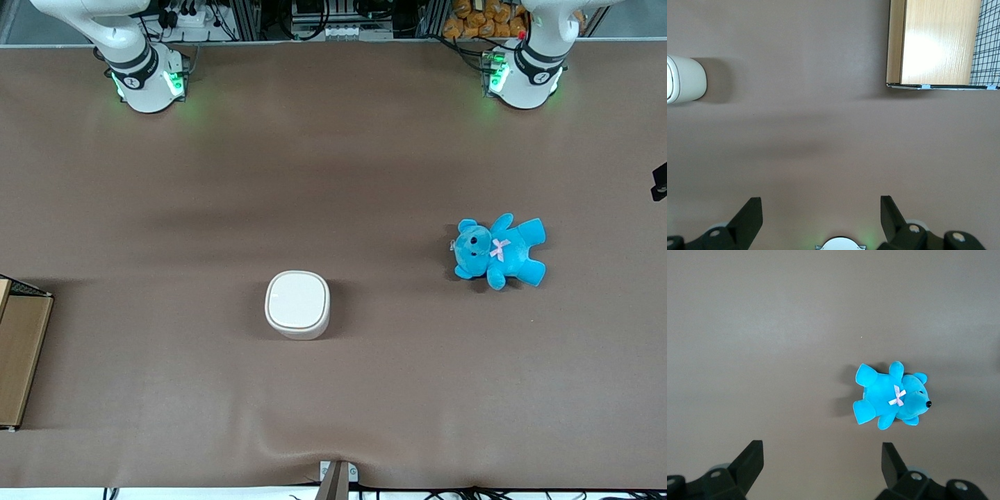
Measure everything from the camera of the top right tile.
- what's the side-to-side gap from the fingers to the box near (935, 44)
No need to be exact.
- 230 millimeters right
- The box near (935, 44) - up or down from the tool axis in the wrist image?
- Up
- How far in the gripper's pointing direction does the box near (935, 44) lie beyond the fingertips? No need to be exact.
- About 318 millimeters
